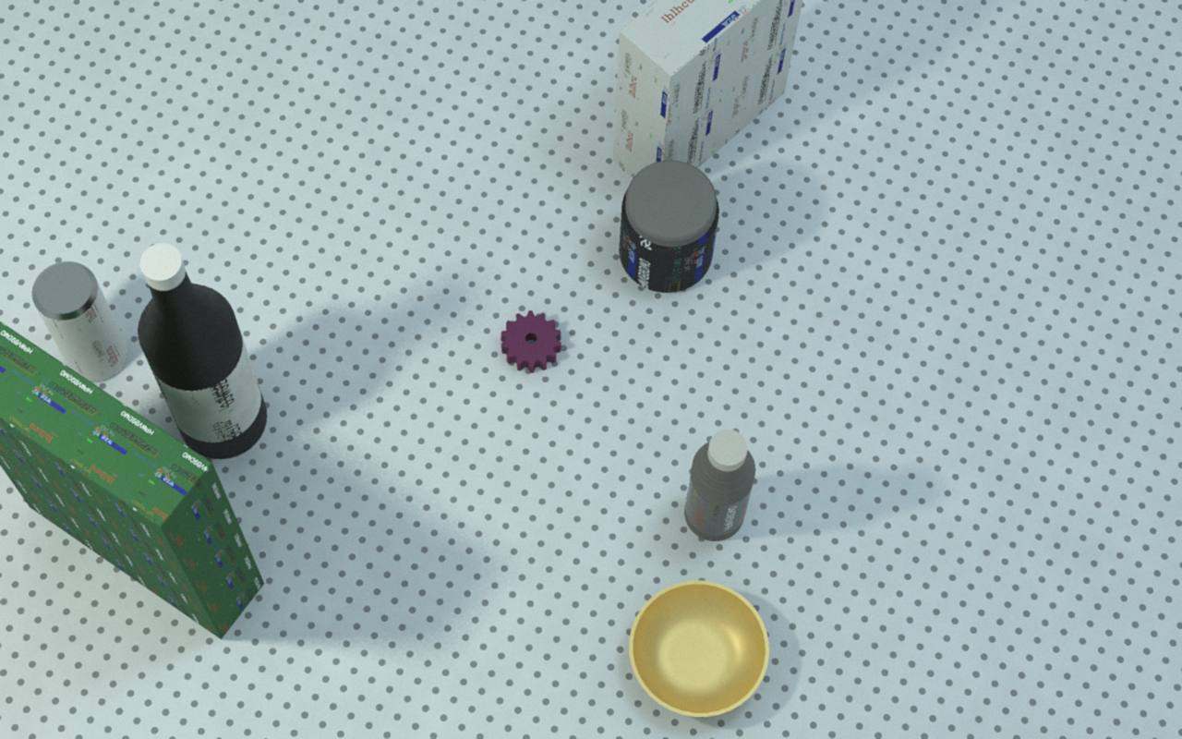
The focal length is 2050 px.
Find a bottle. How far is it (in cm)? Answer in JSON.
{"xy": [199, 359], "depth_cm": 156.9}
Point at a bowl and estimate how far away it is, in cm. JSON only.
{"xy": [699, 648], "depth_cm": 168.2}
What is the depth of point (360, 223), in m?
1.837
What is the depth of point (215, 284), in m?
1.811
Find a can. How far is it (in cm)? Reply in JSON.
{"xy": [79, 320], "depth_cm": 166.0}
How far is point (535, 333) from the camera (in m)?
1.780
